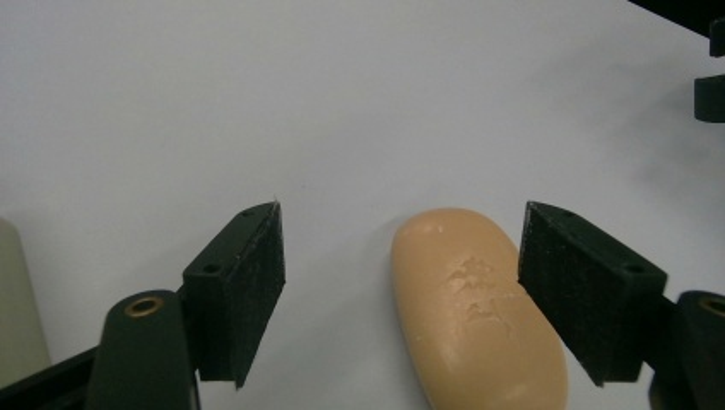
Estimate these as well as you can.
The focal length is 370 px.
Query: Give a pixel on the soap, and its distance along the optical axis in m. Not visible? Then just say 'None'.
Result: (x=474, y=308), 0.13 m
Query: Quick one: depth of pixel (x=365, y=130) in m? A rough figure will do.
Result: 0.21 m
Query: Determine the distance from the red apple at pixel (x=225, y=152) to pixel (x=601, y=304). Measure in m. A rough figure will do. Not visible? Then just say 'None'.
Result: None
